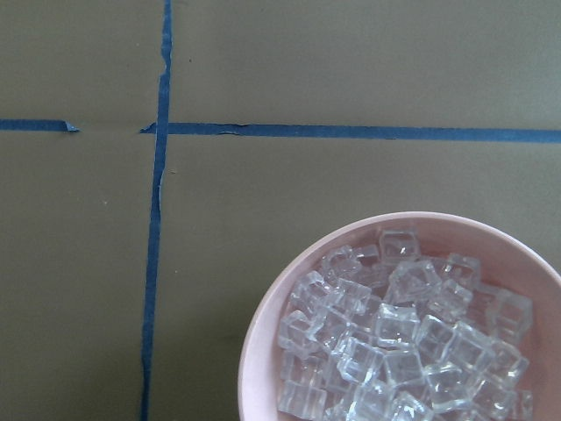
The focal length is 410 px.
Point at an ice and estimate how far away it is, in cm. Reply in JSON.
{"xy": [302, 401], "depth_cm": 27.8}
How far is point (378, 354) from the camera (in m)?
0.265
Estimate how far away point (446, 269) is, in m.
0.274
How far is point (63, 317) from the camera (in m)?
0.348
